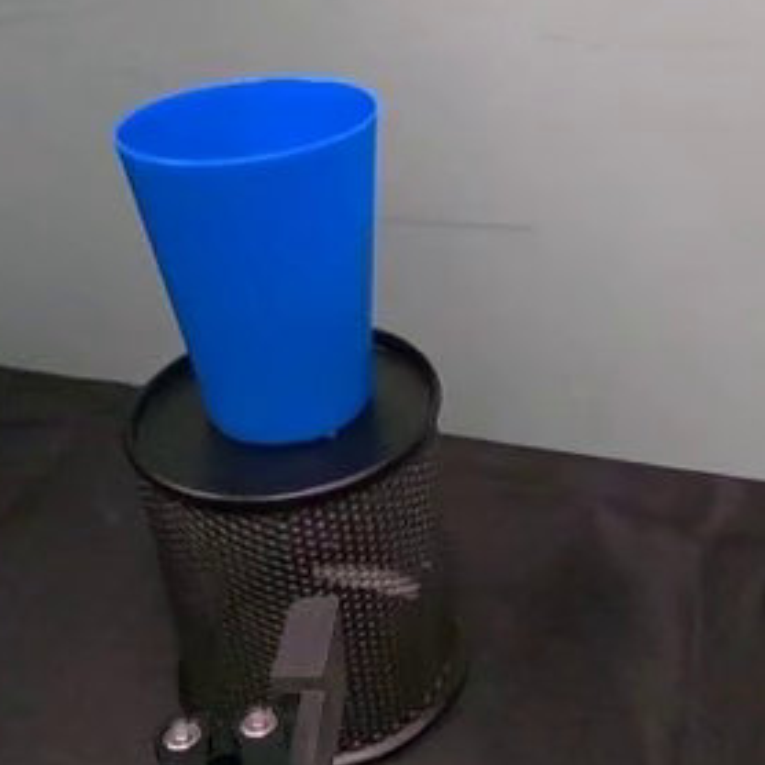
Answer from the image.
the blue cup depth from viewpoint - 23.4 cm
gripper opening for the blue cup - 5.0 cm
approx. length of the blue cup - 9.4 cm
